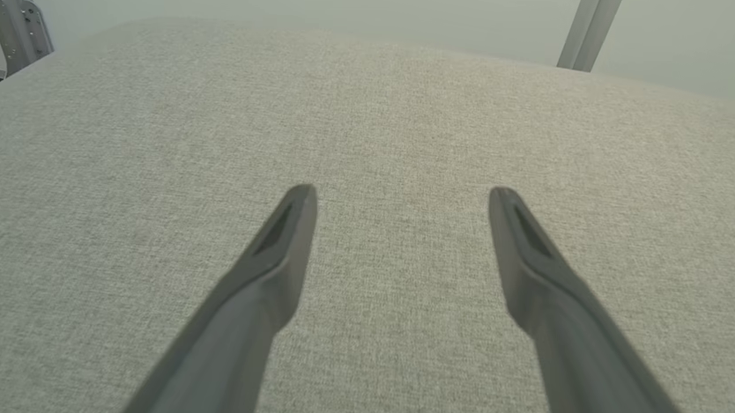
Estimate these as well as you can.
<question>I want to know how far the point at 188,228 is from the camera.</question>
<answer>22.5 centimeters</answer>
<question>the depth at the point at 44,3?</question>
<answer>78.4 centimeters</answer>
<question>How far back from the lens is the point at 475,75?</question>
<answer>39.3 centimeters</answer>
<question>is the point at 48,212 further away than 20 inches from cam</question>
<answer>No</answer>
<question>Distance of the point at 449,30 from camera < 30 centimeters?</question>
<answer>No</answer>
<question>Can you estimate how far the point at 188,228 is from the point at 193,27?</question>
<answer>30.2 centimeters</answer>
